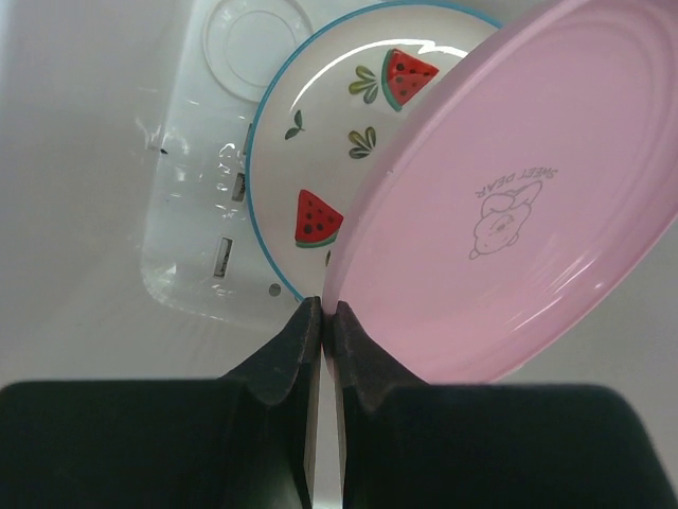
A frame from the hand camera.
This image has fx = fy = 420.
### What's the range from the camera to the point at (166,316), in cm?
about 26.8 centimeters

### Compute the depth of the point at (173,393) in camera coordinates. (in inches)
about 1.3 inches

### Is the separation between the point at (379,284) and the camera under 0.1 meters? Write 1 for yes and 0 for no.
0

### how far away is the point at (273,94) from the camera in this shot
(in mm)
about 239 millimeters

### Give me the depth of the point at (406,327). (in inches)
about 7.5 inches

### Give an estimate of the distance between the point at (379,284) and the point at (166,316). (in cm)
about 16.7 centimeters

